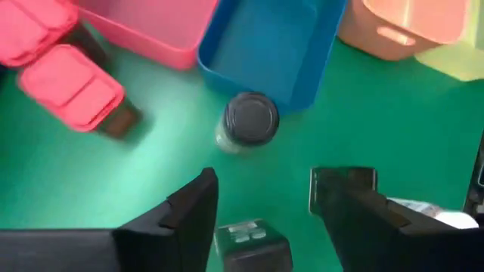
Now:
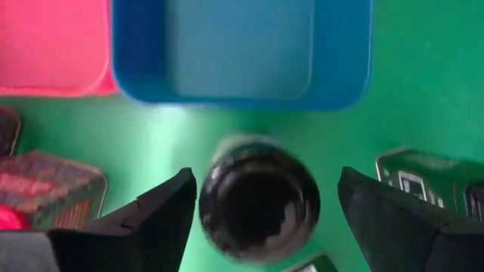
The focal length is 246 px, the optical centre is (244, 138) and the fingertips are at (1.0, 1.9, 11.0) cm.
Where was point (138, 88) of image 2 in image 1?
[203, 58]
